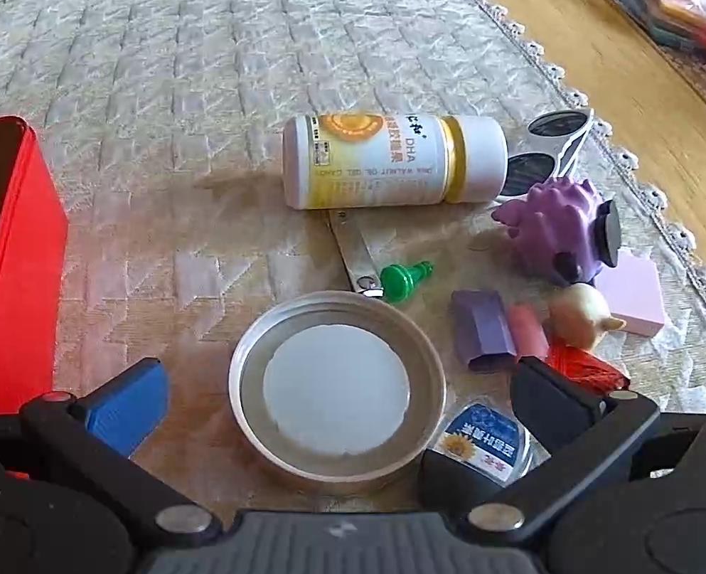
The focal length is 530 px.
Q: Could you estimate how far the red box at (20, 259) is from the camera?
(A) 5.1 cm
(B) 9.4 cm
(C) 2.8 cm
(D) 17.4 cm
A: (D) 17.4 cm
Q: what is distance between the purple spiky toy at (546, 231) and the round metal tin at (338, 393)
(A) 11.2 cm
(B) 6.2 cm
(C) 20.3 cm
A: (A) 11.2 cm
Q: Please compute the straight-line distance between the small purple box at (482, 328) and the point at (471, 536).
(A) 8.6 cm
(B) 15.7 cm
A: (B) 15.7 cm
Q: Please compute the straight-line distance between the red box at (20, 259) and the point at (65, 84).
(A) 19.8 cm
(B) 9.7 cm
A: (A) 19.8 cm
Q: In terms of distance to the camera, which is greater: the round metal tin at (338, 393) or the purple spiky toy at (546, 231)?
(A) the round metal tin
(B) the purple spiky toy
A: (B) the purple spiky toy
